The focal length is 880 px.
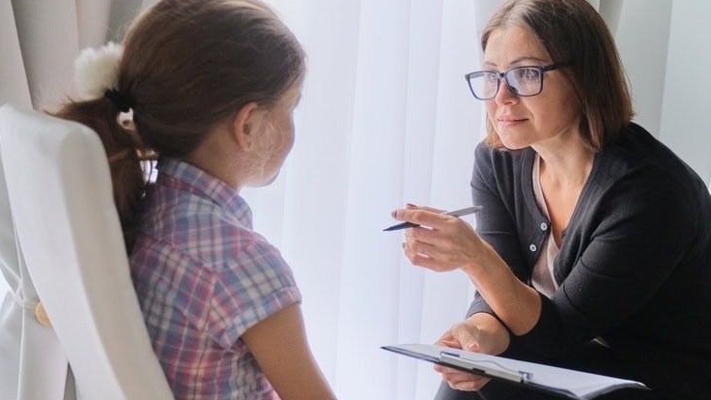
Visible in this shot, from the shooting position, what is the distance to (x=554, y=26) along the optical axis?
1.38 m

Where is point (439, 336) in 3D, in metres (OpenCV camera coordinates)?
(0.19, 0.30, 1.94)

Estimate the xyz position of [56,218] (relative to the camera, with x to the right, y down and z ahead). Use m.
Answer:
(-0.26, 0.02, 0.78)

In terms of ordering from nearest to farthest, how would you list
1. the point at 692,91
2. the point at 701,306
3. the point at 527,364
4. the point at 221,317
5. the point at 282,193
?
1. the point at 221,317
2. the point at 527,364
3. the point at 701,306
4. the point at 282,193
5. the point at 692,91

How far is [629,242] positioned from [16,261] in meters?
0.92

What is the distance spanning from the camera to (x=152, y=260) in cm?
93

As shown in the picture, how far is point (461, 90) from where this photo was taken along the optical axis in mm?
1921

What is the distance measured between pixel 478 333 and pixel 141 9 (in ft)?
2.36

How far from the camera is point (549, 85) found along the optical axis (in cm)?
139

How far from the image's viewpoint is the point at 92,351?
2.69ft

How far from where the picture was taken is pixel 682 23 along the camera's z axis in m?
2.33

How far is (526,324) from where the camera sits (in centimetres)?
137

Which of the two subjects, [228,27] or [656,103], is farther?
[656,103]

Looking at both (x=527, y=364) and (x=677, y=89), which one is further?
(x=677, y=89)

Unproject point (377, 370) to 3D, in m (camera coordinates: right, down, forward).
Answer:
(0.05, 0.36, 1.85)

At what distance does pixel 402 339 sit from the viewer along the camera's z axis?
1.90 m

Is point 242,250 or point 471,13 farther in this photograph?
point 471,13

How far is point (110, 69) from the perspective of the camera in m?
0.98

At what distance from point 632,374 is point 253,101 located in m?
0.77

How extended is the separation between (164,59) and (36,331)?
1.88ft

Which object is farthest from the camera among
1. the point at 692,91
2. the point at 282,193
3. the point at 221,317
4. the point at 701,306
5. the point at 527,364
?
the point at 692,91

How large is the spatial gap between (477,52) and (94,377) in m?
1.27

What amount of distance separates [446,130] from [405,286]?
1.15 feet
